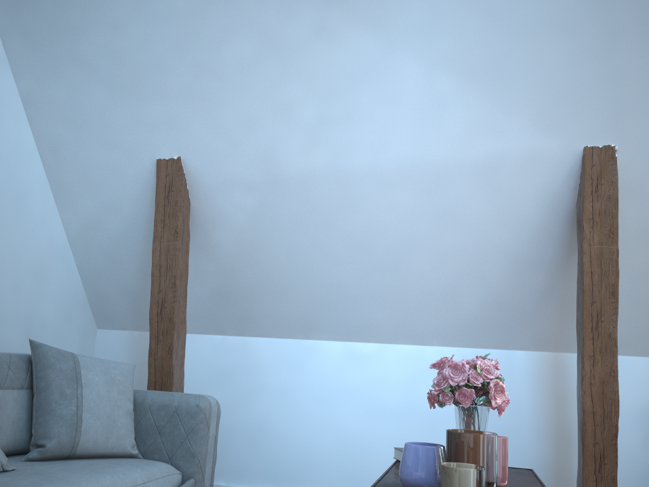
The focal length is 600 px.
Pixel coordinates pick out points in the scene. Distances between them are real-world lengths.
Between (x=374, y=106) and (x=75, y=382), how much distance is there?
1.86m

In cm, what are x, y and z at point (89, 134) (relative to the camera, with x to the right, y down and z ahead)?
(-133, -61, 339)

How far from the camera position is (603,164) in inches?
111

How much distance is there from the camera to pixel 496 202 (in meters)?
3.06

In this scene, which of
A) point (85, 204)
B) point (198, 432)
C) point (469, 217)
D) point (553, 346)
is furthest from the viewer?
point (85, 204)

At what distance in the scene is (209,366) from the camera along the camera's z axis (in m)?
3.85

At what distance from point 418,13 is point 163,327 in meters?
2.07

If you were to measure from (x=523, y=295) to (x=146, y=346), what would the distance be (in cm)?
240

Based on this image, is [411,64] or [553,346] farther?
[553,346]

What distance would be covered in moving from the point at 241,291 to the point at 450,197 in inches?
55.0

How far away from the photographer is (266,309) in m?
3.70

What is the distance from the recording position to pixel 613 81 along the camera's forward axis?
2686 millimetres

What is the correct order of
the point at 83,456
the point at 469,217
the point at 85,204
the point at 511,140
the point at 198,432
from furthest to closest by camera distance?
the point at 85,204 > the point at 469,217 > the point at 511,140 > the point at 198,432 > the point at 83,456

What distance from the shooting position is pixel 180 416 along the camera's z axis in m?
2.74

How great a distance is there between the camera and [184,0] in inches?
115

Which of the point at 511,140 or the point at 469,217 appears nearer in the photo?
the point at 511,140

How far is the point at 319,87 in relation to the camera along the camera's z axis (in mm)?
2979

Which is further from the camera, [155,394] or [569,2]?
[155,394]

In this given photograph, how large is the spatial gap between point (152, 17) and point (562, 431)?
3067 millimetres

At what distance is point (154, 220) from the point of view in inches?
132

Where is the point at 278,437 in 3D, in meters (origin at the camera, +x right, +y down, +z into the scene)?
(-0.28, 1.18, 3.65)

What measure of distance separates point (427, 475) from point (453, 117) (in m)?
1.96

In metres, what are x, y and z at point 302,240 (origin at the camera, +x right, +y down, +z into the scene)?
(-0.13, -0.02, 3.41)
